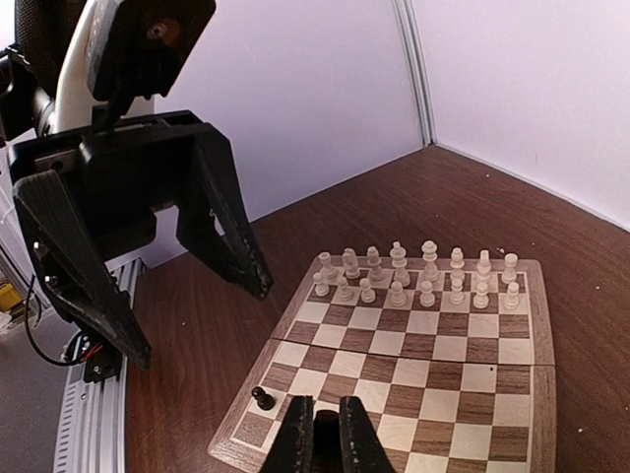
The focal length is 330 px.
### Distance from camera to the surface at (215, 350) minus distance to the surface at (176, 422): what is it? In millimeters, please. Roughly is fine. Digits only.
81

### Please identify which of the surface at (102, 127) and the surface at (413, 226) is nearest the camera.
surface at (102, 127)

### Depth of the surface at (295, 320) minus depth of the surface at (432, 401)? In millimeters, please. Roughly is fine. Digits only.
120

### Report the depth value at the surface at (273, 151). In millimeters, please. Roughly is fine. Digits only.
660

